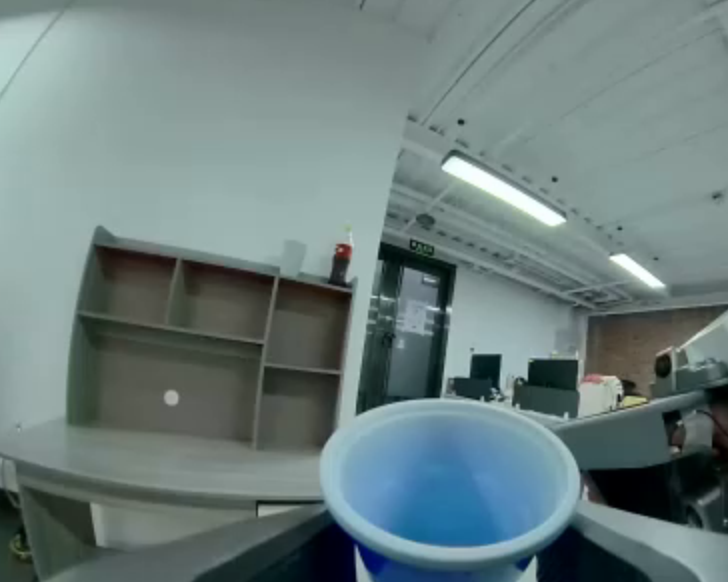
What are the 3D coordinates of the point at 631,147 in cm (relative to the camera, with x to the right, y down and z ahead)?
(192.2, -125.6, 172.1)

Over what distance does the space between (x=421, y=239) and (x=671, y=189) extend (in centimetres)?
292.7

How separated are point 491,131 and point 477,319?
2.72 meters

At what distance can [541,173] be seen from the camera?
2.44 metres

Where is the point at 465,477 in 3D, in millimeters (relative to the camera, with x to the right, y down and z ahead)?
(31, 60, 82)

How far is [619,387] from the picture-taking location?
212.0 cm

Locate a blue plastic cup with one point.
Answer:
(449, 515)

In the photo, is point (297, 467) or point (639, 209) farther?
point (639, 209)

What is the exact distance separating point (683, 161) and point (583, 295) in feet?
10.86

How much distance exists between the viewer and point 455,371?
3.97 metres

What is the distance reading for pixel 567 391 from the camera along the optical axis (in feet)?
6.85

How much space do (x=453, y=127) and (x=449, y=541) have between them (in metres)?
2.72

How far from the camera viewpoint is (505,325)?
431.8cm

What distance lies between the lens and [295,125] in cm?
127.2

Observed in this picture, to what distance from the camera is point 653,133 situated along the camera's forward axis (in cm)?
150.4

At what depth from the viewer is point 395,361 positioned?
3865 millimetres

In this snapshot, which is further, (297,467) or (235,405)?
(235,405)

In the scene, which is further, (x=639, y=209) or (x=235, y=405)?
(x=639, y=209)
